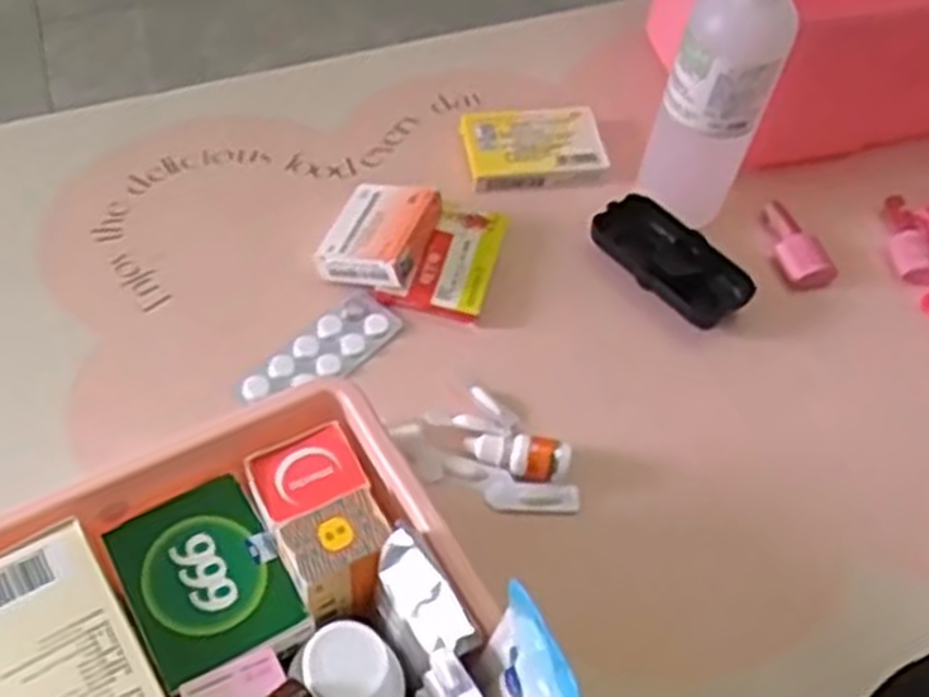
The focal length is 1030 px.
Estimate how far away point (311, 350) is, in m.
0.671
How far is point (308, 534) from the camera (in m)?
0.492
